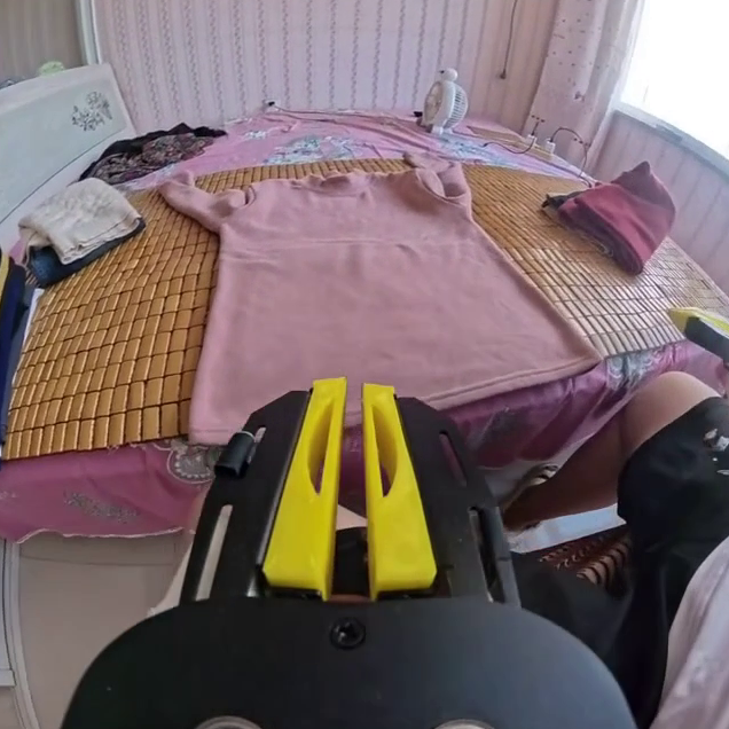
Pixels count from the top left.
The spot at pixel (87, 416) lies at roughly 0.399 m from the camera.
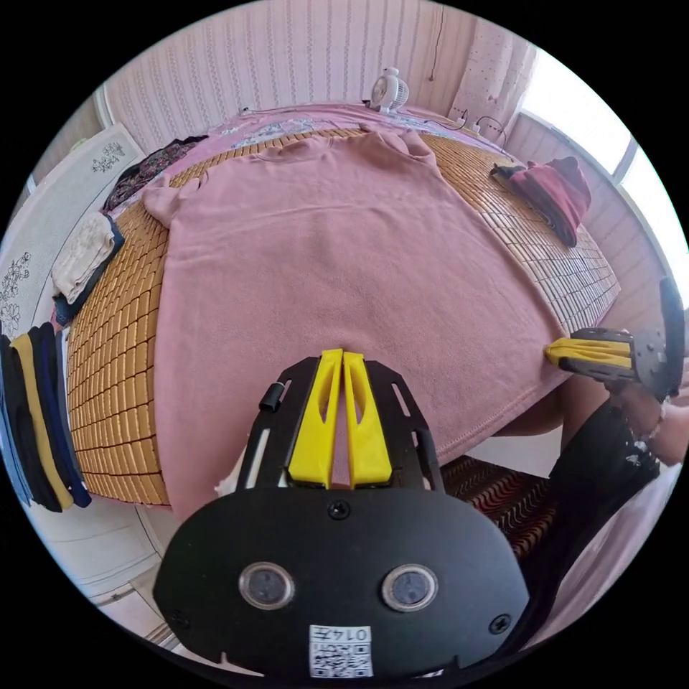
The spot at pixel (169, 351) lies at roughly 0.219 m from the camera.
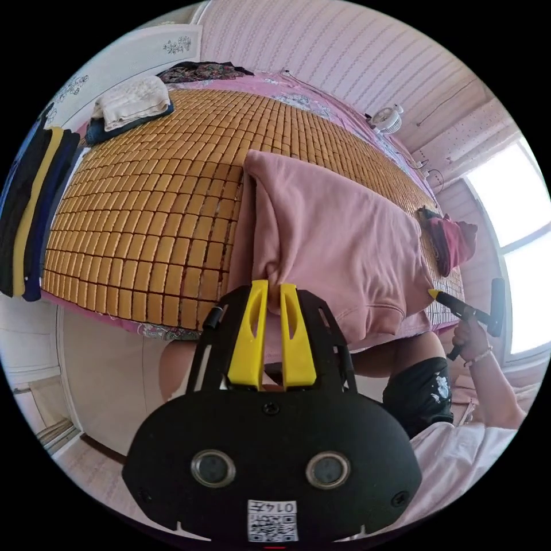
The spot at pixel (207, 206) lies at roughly 0.287 m from the camera.
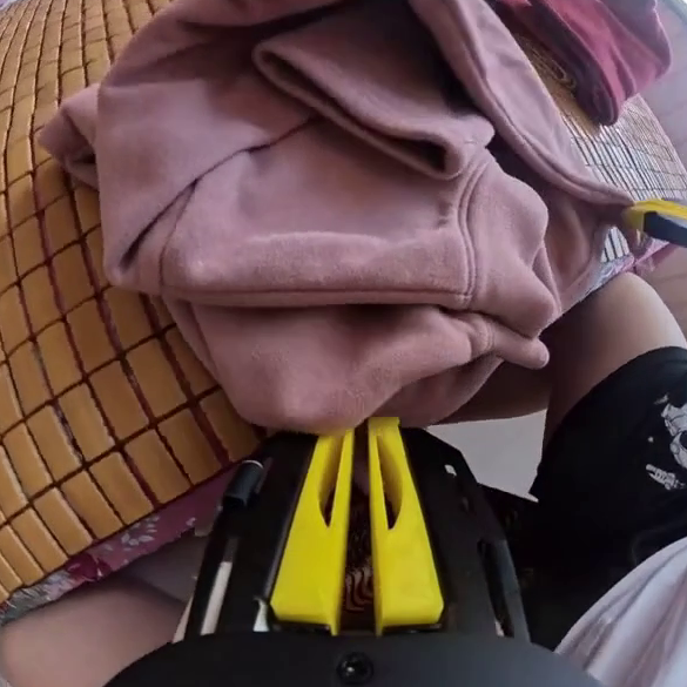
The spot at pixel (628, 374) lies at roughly 0.310 m from the camera.
